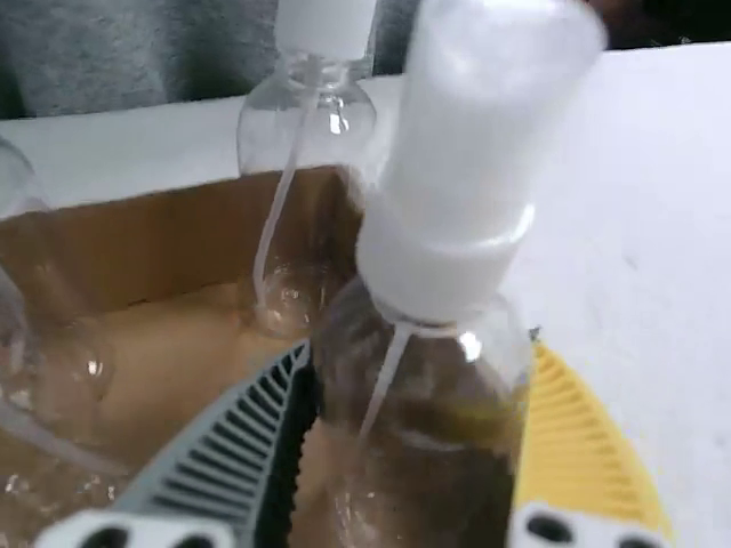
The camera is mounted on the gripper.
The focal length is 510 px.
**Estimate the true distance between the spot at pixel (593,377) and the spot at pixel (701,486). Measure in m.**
0.056

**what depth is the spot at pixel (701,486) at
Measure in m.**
0.200

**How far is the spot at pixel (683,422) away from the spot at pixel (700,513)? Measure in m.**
0.036

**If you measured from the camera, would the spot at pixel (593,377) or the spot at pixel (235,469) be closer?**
spot at pixel (235,469)

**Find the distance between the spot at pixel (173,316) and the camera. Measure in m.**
0.239

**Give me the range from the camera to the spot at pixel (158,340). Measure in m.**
0.230

